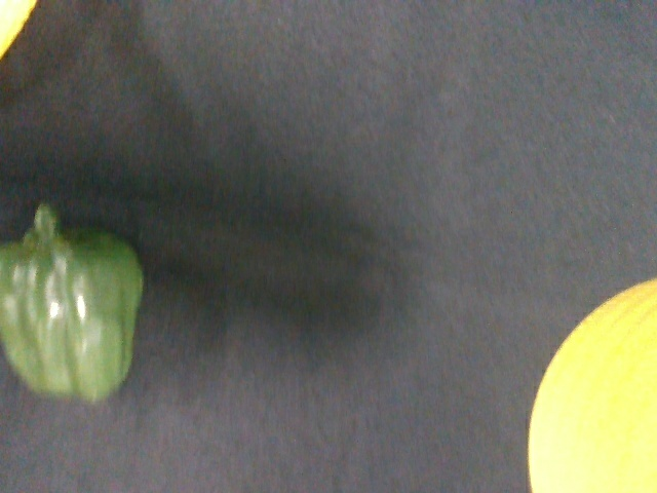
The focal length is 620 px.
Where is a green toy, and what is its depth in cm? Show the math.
Position in the image: (72, 285)
Edges: (51, 394), (77, 230)
Size in pixels = √((77 − 51)² + (394 − 230)²) = 166 px
Actual size ≈ 5.4 cm
Depth = focal length × actual size / size in pixels = 620 × 5.4 / 166 = 20.2 cm
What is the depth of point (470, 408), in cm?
23.1
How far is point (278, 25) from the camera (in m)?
0.229
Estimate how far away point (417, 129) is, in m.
0.229
